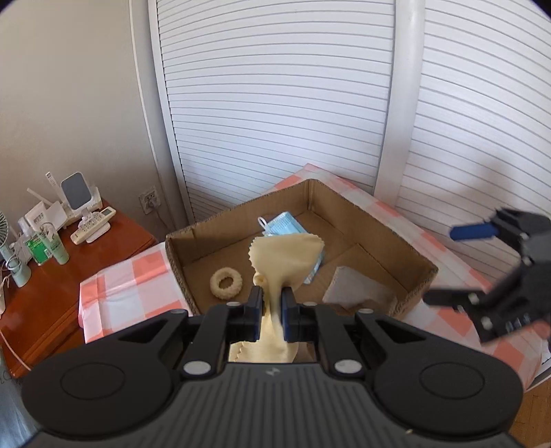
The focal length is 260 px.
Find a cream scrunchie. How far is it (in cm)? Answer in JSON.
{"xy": [228, 293], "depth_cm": 30.4}
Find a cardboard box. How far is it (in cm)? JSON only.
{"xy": [360, 243], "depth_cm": 36.8}
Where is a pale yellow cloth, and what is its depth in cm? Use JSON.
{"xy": [282, 260], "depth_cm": 15.4}
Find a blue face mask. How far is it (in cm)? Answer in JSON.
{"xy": [284, 224], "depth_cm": 31.4}
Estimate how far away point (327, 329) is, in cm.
8.0
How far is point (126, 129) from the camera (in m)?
0.733
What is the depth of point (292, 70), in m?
0.475
